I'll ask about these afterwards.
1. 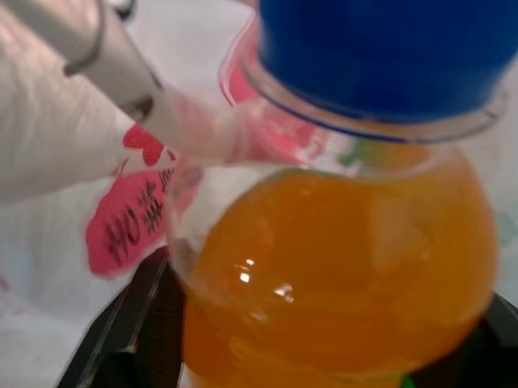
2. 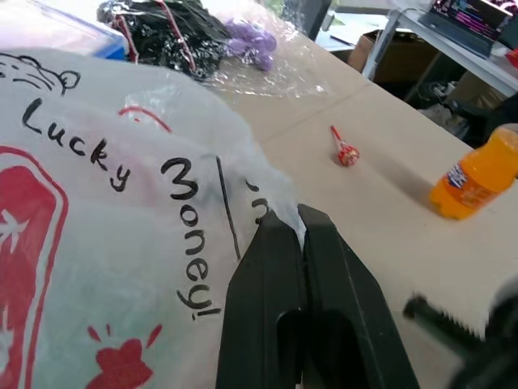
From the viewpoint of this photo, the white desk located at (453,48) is 112.3 cm away.
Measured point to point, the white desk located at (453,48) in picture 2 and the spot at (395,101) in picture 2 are 78.7 cm apart.
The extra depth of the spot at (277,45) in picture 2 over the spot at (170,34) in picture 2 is 14.5 cm.
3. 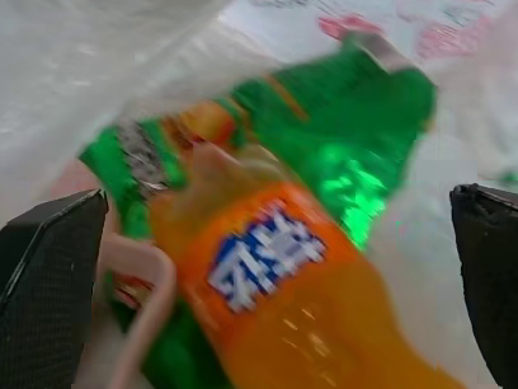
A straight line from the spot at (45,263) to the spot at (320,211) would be 9.1 cm long.
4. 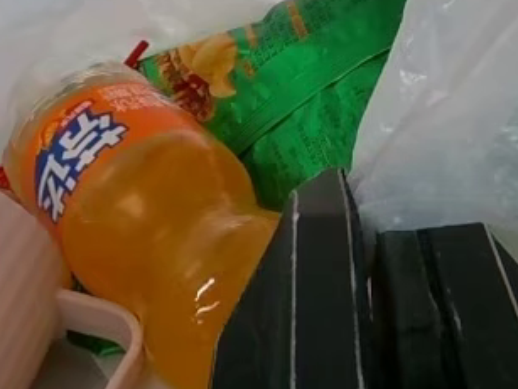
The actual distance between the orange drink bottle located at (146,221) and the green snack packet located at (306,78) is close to 5.8 cm.
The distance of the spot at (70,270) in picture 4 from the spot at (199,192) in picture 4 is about 4.5 cm.
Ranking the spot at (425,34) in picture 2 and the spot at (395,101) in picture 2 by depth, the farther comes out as the spot at (425,34) in picture 2.
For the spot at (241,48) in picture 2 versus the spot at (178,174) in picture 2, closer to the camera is the spot at (178,174) in picture 2.
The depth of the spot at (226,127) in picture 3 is 18.1 cm.
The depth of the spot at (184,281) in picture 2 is 10.3 cm.
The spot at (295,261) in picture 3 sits 13.5 cm from the camera.
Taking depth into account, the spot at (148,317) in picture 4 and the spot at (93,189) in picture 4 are 3.4 cm apart.
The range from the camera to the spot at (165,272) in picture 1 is 7.1 cm.
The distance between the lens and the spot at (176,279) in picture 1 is 7.1 cm.
